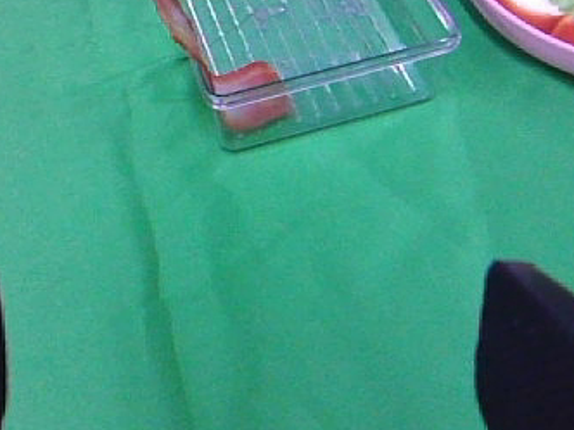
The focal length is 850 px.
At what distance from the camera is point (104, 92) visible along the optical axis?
470 millimetres

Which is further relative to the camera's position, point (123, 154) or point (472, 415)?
point (123, 154)

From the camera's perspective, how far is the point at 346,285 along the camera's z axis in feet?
1.326

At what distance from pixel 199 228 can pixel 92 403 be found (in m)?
0.095

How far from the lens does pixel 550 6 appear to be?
0.468 m

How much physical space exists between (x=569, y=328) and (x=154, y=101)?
0.387 m

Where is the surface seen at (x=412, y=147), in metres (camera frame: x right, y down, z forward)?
(0.065, -0.035, 0.447)

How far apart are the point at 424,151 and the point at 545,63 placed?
94mm

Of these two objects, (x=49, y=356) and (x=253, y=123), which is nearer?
(x=49, y=356)

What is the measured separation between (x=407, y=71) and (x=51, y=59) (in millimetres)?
204

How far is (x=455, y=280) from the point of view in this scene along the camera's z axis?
1.331ft

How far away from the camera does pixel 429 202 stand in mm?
428

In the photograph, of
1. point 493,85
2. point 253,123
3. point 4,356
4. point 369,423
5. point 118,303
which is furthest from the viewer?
point 493,85

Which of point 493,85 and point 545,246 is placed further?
point 493,85

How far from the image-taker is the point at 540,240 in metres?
0.417

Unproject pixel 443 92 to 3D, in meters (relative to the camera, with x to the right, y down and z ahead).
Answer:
(0.086, -0.067, 0.468)

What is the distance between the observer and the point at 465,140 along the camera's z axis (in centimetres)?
44.9

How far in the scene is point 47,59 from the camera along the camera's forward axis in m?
0.484

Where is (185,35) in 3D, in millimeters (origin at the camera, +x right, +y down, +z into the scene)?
(-47, -83, 386)

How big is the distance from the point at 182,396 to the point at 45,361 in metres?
0.064

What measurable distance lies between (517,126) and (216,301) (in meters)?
0.184

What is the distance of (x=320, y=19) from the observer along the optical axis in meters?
0.499

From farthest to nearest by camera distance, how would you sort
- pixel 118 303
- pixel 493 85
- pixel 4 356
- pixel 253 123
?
pixel 493 85
pixel 253 123
pixel 118 303
pixel 4 356
